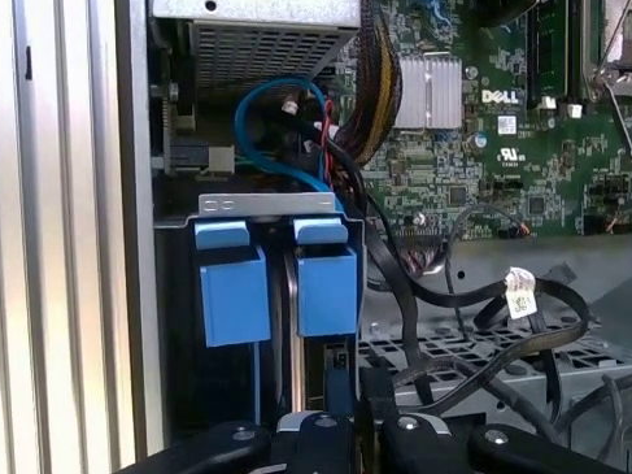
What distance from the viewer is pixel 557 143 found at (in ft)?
1.113

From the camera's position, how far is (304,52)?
18.3cm

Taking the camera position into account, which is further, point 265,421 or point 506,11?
point 506,11

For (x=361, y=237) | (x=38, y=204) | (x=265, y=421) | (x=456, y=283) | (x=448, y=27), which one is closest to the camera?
(x=361, y=237)

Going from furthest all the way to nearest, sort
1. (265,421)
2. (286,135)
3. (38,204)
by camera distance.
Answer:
1. (38,204)
2. (286,135)
3. (265,421)

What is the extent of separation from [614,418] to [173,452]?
0.620 ft

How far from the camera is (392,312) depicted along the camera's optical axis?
0.334m

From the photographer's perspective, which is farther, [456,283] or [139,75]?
[456,283]

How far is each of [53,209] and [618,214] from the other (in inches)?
14.43

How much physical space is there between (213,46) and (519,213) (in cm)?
24.2

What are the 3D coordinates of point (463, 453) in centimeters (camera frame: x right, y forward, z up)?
(3.0, 10.3, -4.3)

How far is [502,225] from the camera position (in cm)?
33.6

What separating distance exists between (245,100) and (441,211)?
15.7cm

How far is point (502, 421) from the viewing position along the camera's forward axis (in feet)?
0.833

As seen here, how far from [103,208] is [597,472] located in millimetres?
280

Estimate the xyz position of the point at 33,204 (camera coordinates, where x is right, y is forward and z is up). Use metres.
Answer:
(-0.162, 0.292, 0.019)

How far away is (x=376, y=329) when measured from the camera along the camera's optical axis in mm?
333

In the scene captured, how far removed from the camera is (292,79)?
0.213m

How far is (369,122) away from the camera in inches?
9.34

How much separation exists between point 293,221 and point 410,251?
16.2cm

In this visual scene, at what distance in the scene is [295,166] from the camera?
0.229 metres

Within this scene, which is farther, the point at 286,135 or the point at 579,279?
the point at 579,279

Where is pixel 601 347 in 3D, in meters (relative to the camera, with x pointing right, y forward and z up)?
(0.168, 0.301, -0.065)
